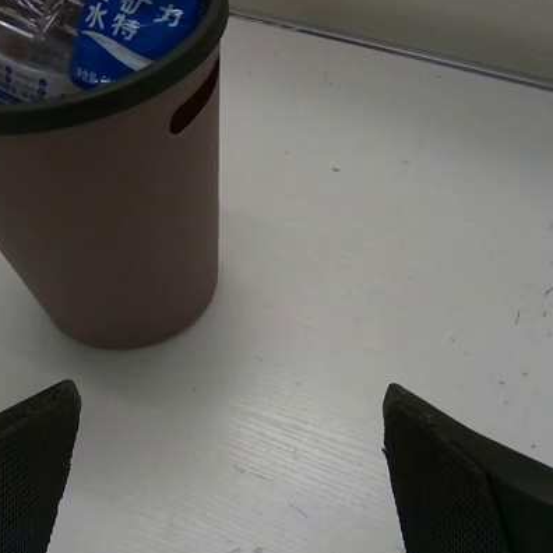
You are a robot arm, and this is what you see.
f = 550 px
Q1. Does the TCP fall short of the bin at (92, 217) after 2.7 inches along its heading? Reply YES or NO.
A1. YES

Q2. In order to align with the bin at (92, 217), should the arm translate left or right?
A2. left

